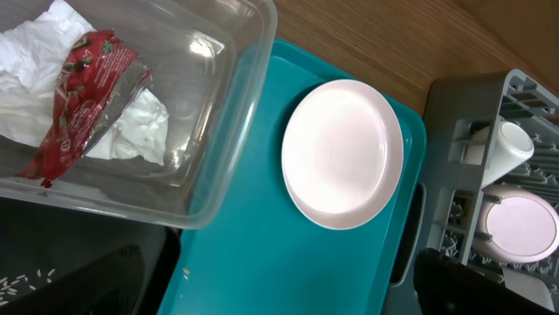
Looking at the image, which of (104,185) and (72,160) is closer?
(72,160)

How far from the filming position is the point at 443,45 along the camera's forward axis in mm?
445

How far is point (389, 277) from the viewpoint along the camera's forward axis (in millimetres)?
411

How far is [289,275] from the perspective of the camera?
0.359 m

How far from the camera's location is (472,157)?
36.3 centimetres

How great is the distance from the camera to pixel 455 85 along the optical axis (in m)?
0.409

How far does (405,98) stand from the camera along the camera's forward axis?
1.382 feet

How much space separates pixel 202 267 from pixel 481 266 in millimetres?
429

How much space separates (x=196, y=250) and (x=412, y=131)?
0.338 meters

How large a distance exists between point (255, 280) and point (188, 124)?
0.198 meters

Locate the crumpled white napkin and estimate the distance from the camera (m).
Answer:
[141,131], 0.248 m

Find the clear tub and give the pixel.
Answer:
[229,149]

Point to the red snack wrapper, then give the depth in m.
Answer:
(83, 97), 0.201 m

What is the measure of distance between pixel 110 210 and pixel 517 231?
494 millimetres

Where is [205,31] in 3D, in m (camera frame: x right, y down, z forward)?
(-0.078, -0.131, 0.290)

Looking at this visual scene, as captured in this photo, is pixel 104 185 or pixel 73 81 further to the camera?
pixel 104 185

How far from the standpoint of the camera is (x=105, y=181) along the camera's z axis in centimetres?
26.5

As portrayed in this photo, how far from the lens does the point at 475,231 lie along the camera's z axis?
395 millimetres

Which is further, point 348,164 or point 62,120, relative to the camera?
point 348,164

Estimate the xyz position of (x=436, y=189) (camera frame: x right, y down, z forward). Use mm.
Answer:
(216, 43, 393)
